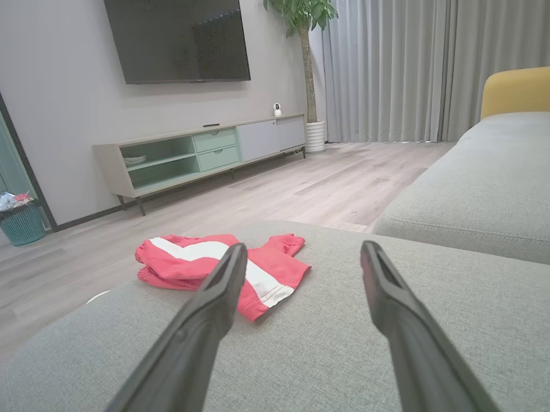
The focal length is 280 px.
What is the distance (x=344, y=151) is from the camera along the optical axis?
346.3 centimetres

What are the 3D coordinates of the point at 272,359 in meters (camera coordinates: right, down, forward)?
(-0.002, 0.138, 0.245)

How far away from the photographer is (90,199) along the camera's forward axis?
2.088 m

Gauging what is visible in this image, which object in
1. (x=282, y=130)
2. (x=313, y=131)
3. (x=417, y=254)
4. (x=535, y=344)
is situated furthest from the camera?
(x=313, y=131)

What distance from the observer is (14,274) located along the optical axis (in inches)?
58.52

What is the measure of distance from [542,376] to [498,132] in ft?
4.896

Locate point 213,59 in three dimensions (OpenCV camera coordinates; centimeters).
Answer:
(-52.6, -127.2, 261.2)

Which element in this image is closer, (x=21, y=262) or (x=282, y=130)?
(x=21, y=262)

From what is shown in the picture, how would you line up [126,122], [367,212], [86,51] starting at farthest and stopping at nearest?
1. [126,122]
2. [86,51]
3. [367,212]

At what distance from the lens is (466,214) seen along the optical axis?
1.735 feet

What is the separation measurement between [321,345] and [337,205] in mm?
1491

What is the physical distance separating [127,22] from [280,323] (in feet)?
8.087

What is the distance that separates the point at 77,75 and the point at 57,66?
111 millimetres

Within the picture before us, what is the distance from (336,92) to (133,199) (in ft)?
9.754

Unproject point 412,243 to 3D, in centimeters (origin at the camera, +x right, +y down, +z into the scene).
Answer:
(21.5, 5.8, 42.2)

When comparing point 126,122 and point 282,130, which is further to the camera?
point 282,130

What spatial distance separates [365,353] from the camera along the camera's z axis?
0.228 meters

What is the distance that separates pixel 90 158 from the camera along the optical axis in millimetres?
2066

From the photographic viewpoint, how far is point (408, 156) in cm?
272.1

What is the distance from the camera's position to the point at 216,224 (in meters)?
1.699

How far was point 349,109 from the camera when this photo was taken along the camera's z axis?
3.924 meters

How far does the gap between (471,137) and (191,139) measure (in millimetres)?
1888

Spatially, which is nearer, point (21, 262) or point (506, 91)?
point (21, 262)
